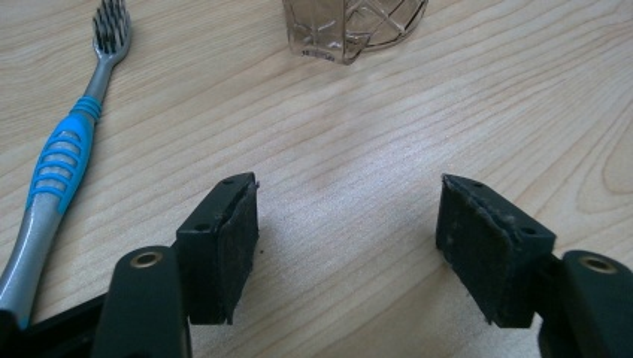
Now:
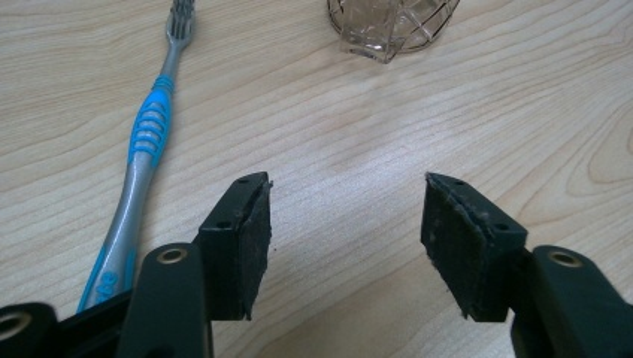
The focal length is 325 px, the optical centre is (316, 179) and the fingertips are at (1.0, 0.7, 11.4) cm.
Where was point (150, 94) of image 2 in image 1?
[62, 121]
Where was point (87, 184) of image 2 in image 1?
out of view
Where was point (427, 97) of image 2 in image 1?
[401, 101]
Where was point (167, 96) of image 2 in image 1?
[86, 121]
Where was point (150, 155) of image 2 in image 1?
[56, 197]
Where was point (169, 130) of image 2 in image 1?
[87, 163]
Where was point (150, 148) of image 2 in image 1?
[56, 188]
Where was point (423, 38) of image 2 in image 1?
[394, 31]
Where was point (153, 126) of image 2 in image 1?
[61, 160]
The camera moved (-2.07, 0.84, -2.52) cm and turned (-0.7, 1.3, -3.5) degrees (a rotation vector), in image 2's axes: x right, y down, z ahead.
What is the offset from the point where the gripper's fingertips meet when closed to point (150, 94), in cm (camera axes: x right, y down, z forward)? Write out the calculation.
In image 1: (62, 121)
Lens distortion: small
Corrected for the turn = (62, 121) rotated by (0.7, -1.3, 3.5) degrees = (53, 100)
Shift in x = 53 - 150 = -97 px
Pixels from centre = 53 - 316 = -263 px
Depth = (focal length * move right - pixels from centre * move ahead) / shift = (325 * (-2.07) - (-263) * (-2.52)) / (-97) = (-672.75 - 662.76) / (-97) = -1335.51 / (-97) = 13.8 cm
Right of the camera = (x - centre x) * depth / focal length = (150 - 316) * 13.8 / 325 = -7.0 cm
Down from the camera = (y - centre y) * depth / focal length = (94 - 179) * 13.8 / 325 = -3.6 cm
Offset = (right, down, depth) - fingertips = (-7.0, -3.6, 13.8) - (1.0, 0.7, 11.4) = (-8.0, -4.3, 2.4) cm
Between the fingers? no
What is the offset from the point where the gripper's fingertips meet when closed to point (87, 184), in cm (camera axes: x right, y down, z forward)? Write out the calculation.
In image 1: out of view, so can't triangulate
Depth ~ 12.9 cm
Right of the camera = (x - centre x) * depth / focal length = (87 - 316) * 12.9 / 325 = -9.1 cm
Down from the camera = (y - centre y) * depth / focal length = (184 - 179) * 12.9 / 325 = 0.2 cm
Offset = (right, down, depth) - fingertips = (-9.1, 0.2, 12.9) - (1.0, 0.7, 11.4) = (-10.1, -0.5, 1.5) cm
Between the fingers? no
